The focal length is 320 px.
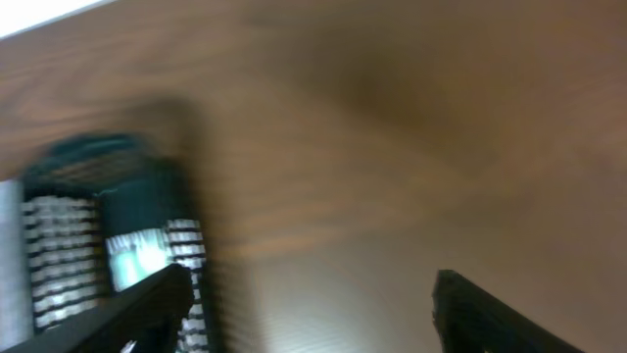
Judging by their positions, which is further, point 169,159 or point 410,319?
point 169,159

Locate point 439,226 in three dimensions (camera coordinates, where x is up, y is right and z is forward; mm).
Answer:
(-48, 119, 294)

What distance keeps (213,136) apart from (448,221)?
247 mm

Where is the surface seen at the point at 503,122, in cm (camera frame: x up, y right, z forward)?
(5.0, 18.2, 29.9)

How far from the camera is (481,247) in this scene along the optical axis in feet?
0.942

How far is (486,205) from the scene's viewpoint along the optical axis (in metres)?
0.291

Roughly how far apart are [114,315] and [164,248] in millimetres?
266

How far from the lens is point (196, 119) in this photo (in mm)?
338

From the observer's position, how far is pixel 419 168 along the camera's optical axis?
303mm

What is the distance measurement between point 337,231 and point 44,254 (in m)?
0.267

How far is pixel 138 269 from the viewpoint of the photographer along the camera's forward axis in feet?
1.023

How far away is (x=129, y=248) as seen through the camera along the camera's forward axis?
0.317 metres

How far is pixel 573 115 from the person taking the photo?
0.292 meters

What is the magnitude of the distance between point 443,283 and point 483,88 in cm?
27.5

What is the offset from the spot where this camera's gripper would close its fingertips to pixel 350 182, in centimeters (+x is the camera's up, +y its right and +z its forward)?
(2.7, 3.9, 21.5)

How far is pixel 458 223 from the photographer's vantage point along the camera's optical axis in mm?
292

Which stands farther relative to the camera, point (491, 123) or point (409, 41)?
point (409, 41)

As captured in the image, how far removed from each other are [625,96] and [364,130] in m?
0.237

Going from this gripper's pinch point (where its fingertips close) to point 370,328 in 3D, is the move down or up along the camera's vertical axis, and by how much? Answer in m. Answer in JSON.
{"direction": "down", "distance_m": 0.106}

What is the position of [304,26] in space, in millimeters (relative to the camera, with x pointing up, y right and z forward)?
(157, -7, 337)

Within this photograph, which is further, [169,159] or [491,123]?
[169,159]

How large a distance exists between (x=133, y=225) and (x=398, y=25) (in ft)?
1.109

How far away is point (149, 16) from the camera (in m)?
0.362

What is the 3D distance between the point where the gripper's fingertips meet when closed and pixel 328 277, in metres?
0.215

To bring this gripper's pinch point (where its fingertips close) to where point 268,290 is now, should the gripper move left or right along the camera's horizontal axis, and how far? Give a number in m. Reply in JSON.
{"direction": "left", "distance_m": 0.040}
